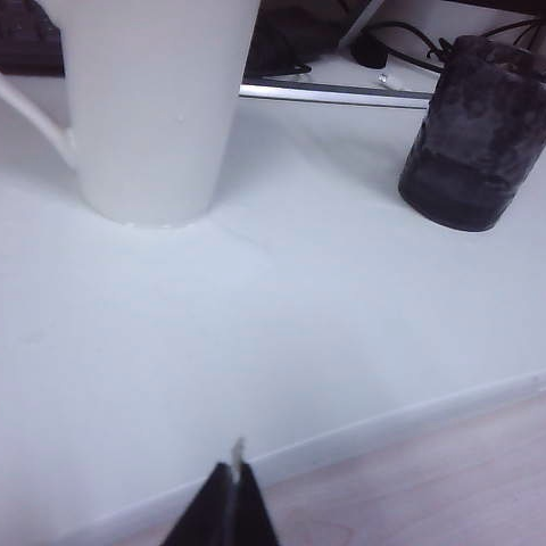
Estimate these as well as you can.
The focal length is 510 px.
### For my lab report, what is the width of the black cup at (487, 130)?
6.9 cm

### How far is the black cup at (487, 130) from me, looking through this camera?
28.8 cm

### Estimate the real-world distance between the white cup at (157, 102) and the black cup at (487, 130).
18.0 cm

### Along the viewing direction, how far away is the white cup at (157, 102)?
21.6 cm

